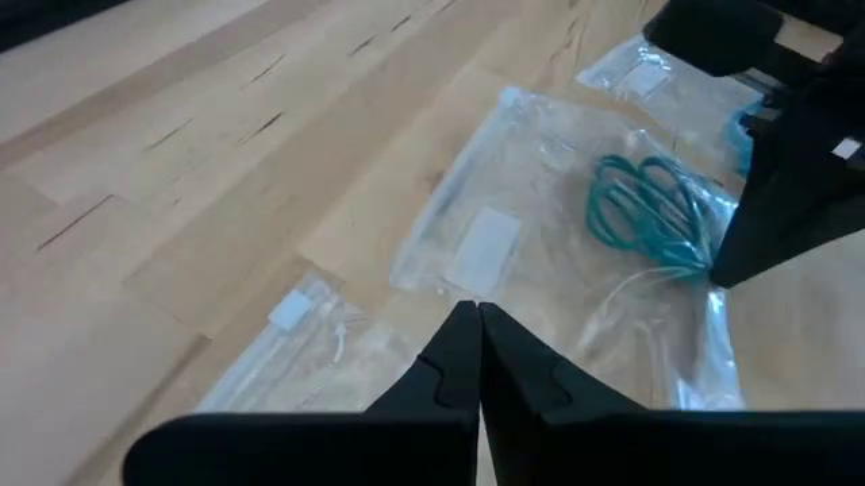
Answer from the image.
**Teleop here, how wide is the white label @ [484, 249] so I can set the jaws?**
Approx. 2.1 centimeters

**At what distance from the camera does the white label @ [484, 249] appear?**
Approx. 20.0 centimeters

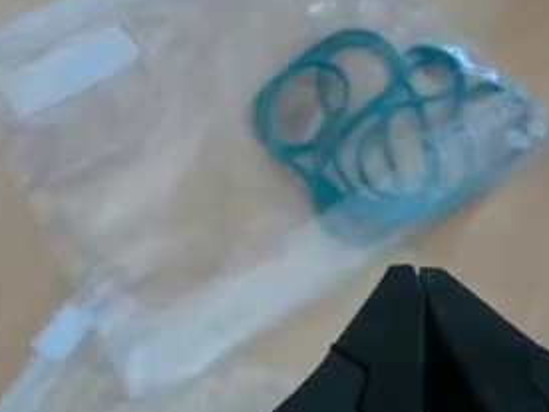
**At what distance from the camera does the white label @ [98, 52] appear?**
Approx. 23.0 centimeters

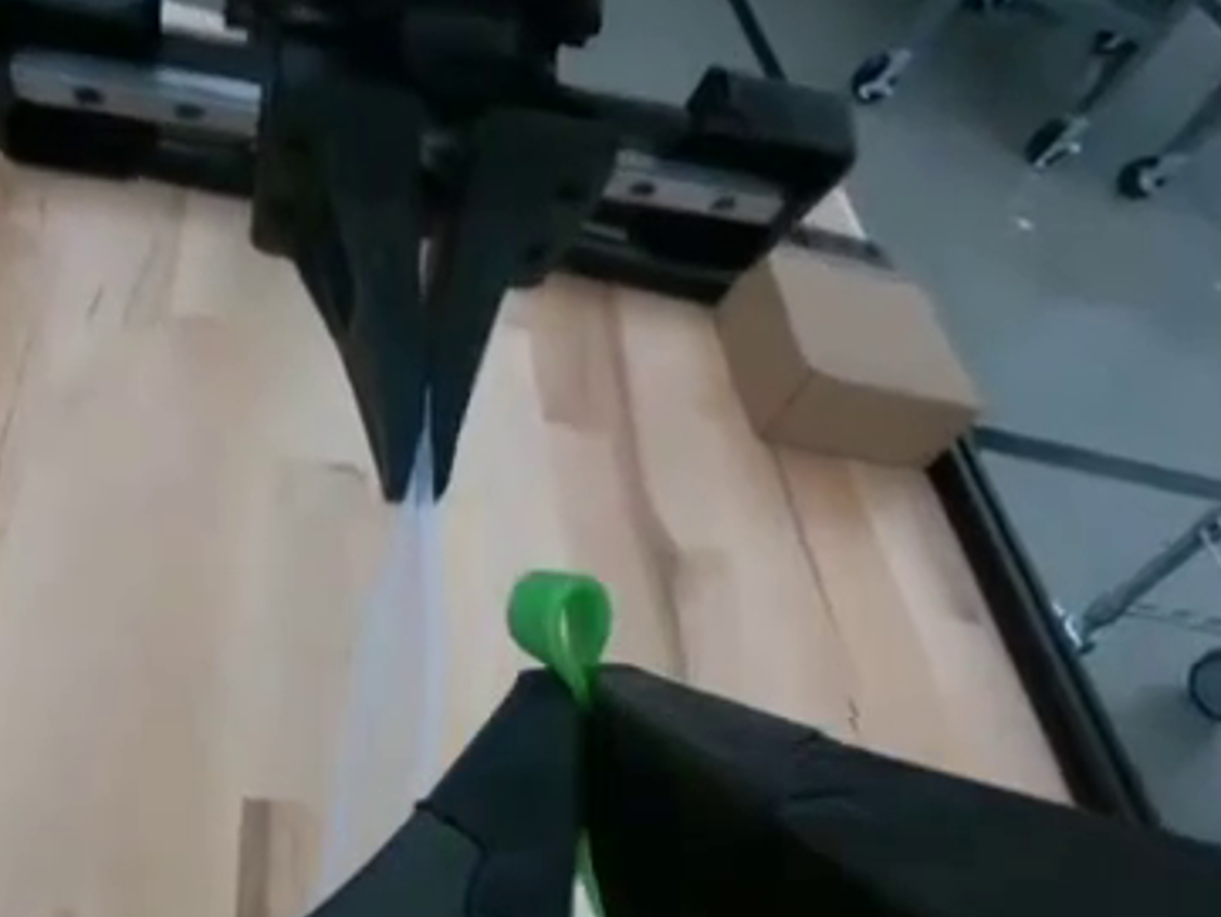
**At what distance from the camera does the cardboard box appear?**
Approx. 54.4 centimeters

